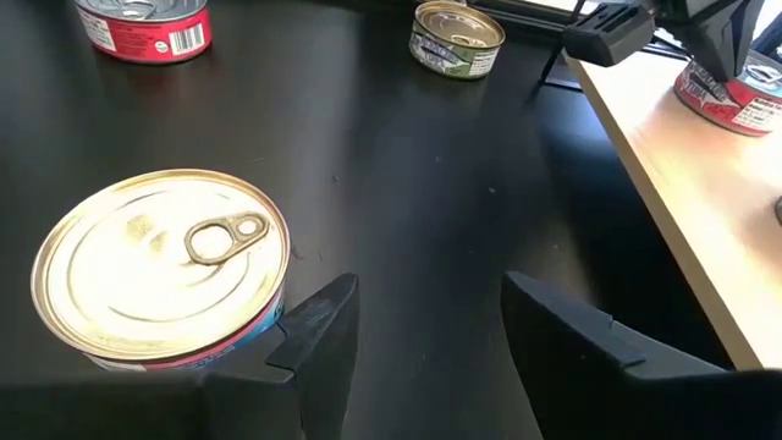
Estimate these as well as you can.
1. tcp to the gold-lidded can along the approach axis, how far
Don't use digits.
three centimetres
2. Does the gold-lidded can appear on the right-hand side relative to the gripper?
no
